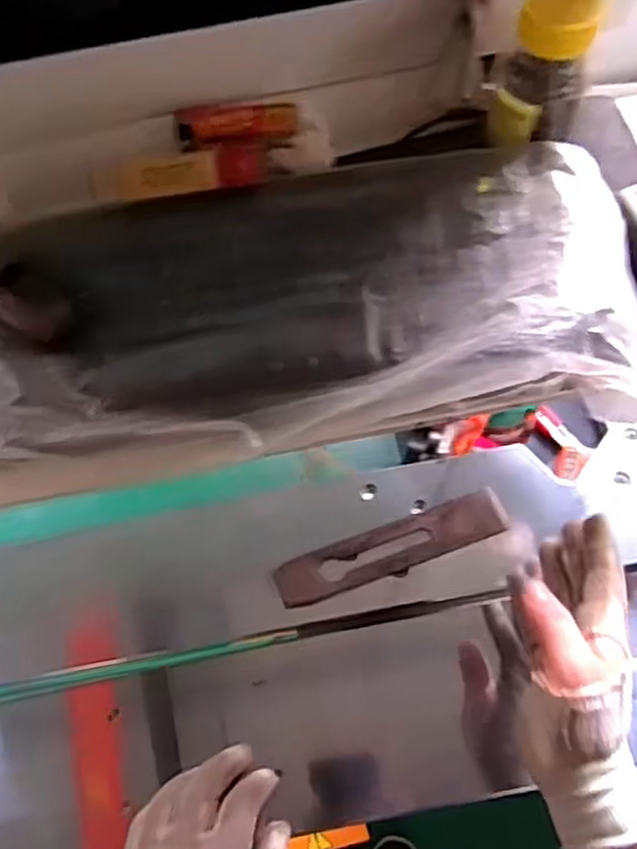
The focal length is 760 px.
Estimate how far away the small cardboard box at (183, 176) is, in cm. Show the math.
Edge pixels: (95, 187), (270, 159)
Real size across the line of sight ≈ 11.3 cm
Size in pixels = √((270 − 95)² + (187 − 159)²) = 177 px
Distance from the camera = focal length × real size ÷ size in pixels = 760 × 11.3 ÷ 177 = 48.5 cm
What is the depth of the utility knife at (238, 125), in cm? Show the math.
Edge pixels: (176, 128), (301, 123)
Real size across the line of sight ≈ 8.2 cm
Size in pixels = √((301 − 176)² + (128 − 123)²) = 125 px
Distance from the camera = focal length × real size ÷ size in pixels = 760 × 8.2 ÷ 125 = 49.9 cm
